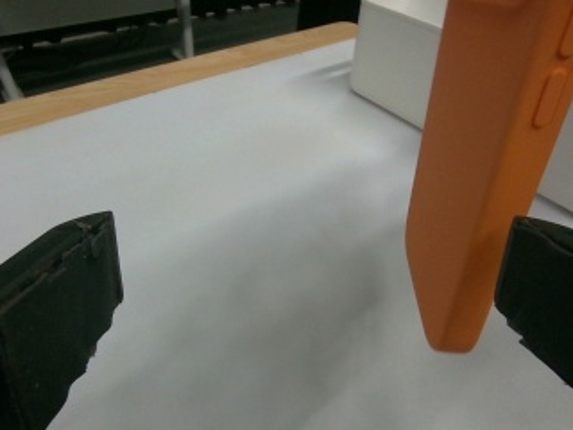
> Give me the depth of point (564,307).
1: 119 millimeters 2: 48 millimeters 3: 76 millimeters 4: 30 millimeters
3
> Between point (83,31) and point (330,60), how far is it?
1: 14239 millimeters 2: 1824 millimeters 3: 3618 millimeters 4: 7177 millimeters
2
> How much distance separates the camera from point (36,183)?
1: 126 millimeters 2: 189 millimeters 3: 283 millimeters 4: 84 millimeters
3
> Which is farther out, the orange case at (493,162) or point (330,60)?
1: point (330,60) 2: the orange case at (493,162)
1
